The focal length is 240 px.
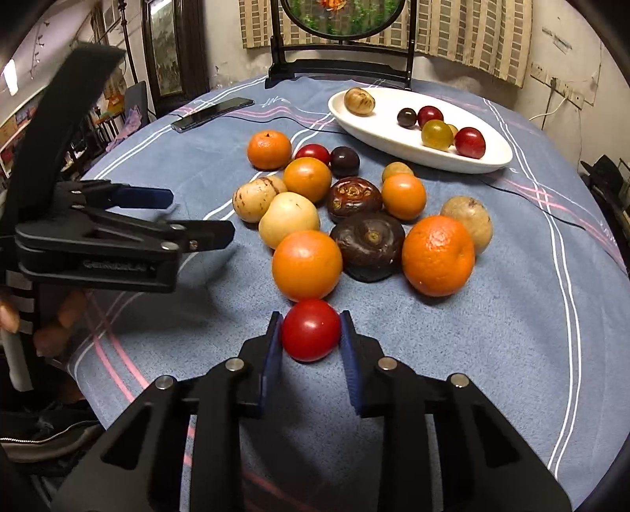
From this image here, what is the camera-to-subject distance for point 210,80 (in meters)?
1.249

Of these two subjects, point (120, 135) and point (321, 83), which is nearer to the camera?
point (321, 83)

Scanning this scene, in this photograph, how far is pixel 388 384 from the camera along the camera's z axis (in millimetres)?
68

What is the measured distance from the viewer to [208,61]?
114.7cm

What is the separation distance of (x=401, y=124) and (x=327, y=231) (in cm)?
22.3

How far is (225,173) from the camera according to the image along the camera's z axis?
0.755 feet

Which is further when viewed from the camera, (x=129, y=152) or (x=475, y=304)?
(x=129, y=152)

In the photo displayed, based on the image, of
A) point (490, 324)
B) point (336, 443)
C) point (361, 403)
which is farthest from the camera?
point (490, 324)

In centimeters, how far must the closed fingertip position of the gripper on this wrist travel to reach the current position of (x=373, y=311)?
3.4

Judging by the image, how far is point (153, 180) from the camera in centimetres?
24.2

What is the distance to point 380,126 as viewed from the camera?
0.916 ft

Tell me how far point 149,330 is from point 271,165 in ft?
0.584

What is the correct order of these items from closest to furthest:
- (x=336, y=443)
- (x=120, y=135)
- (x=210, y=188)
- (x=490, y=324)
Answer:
(x=336, y=443), (x=490, y=324), (x=210, y=188), (x=120, y=135)

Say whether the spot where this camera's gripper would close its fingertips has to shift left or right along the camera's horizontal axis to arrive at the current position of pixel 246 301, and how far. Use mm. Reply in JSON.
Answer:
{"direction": "left", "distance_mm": 40}

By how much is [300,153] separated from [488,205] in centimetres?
18.5

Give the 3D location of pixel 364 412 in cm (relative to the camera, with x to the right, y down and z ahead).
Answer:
(1.6, 4.7, 6.2)

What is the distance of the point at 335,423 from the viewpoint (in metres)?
0.094

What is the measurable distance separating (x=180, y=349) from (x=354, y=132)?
0.245 metres

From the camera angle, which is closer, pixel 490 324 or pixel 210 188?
pixel 490 324

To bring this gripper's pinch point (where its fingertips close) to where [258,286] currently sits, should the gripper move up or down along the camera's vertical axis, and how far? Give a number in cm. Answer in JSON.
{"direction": "up", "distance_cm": 1.9}

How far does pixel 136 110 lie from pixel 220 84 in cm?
74.9

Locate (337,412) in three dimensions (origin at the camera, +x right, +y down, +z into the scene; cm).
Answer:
(1.2, 7.4, 9.8)

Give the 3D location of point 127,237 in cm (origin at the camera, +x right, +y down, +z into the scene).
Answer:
(-7.3, -0.8, 7.5)

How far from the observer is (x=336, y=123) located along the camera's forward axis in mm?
299

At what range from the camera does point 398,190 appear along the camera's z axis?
0.161 m

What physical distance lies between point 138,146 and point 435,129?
0.470 metres

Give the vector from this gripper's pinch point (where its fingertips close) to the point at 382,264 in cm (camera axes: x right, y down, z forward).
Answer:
(3.9, -3.2, 0.4)
